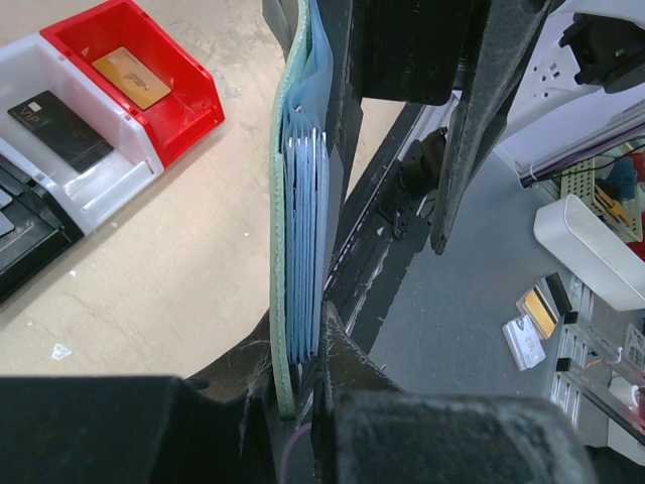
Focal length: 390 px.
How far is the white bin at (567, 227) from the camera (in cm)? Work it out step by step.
Physical size ≈ 11.5 cm
Edge pixels: (576, 274), (614, 235)
Size in the image = √((614 - 576)² + (274 - 235)²) = 54 px
Distance = focal length · physical size / size in the image = 390 · 11.5 / 54 = 83.1 cm
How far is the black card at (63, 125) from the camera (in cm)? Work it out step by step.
Physical size ≈ 5.2 cm
Edge pixels: (47, 145), (75, 113)
Size in the image = √((75 - 47)² + (145 - 113)²) = 43 px
Distance = focal length · physical size / size in the image = 390 · 5.2 / 43 = 47.2 cm
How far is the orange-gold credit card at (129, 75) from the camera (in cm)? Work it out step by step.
Physical size ≈ 8.7 cm
Edge pixels: (106, 55), (158, 100)
Size in the image = √((158 - 106)² + (100 - 55)²) = 69 px
Distance = focal length · physical size / size in the image = 390 · 8.7 / 69 = 49.2 cm
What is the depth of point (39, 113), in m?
0.46
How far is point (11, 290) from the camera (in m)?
0.38
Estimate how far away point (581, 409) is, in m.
0.78
